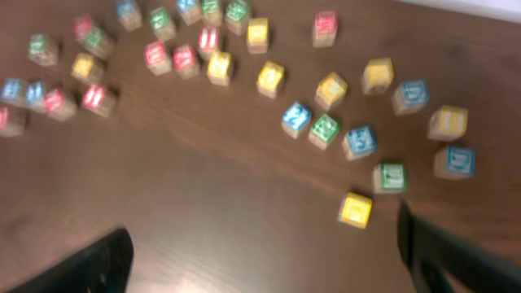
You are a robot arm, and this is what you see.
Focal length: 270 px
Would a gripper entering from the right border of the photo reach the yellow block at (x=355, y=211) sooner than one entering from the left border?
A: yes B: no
A
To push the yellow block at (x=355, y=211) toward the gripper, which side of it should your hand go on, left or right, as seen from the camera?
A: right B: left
A
